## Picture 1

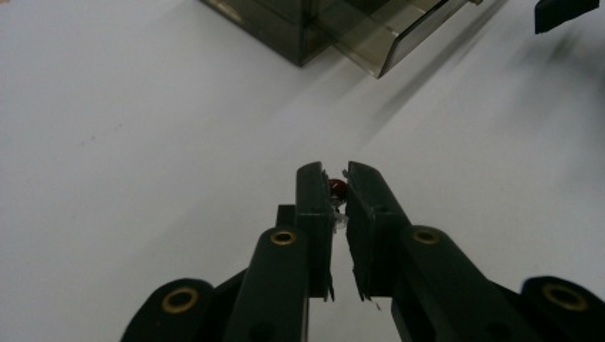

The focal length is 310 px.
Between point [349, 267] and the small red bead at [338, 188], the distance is 0.09 meters.
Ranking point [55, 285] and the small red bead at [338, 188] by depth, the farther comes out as point [55, 285].
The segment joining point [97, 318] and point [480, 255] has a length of 0.20 meters.
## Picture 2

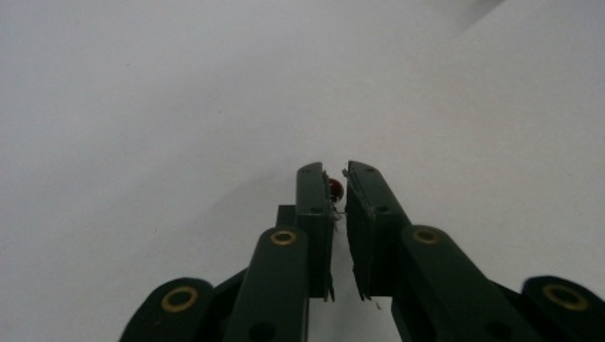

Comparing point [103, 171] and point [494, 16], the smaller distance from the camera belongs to point [103, 171].
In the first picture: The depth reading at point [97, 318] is 0.15 meters.
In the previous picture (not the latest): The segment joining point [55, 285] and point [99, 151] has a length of 0.08 meters.
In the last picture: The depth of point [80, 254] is 0.11 meters.
